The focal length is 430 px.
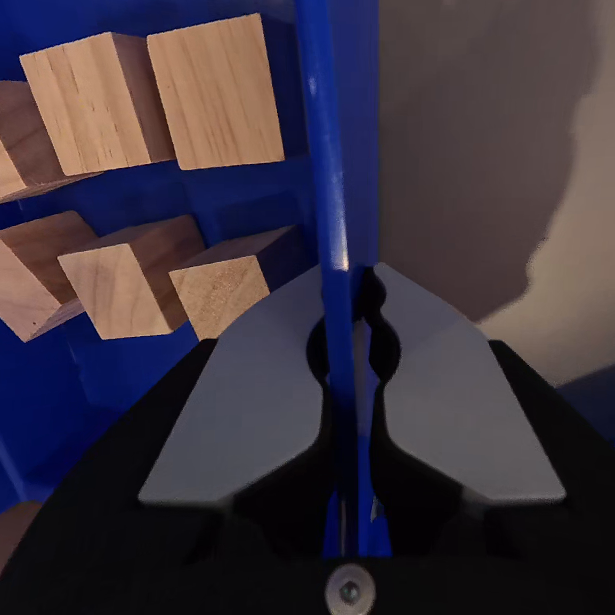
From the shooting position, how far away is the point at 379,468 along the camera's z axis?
0.075m

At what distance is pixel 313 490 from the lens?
0.075 meters

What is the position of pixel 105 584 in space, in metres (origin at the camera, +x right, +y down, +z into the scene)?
(-0.025, 0.035, 0.059)

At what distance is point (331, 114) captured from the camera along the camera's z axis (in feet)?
0.236

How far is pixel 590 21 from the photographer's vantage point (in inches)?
5.64

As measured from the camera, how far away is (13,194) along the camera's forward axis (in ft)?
0.576

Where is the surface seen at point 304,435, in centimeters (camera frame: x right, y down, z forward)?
(0.0, 2.2, 7.5)

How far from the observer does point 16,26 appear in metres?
0.179

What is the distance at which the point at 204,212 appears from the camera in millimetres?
184

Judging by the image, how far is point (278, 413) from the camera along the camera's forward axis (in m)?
0.080

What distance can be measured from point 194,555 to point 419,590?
3.1 centimetres

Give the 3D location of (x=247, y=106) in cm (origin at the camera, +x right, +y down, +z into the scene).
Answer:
(-1.6, -6.0, 12.9)

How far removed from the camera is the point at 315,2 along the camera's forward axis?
0.064m
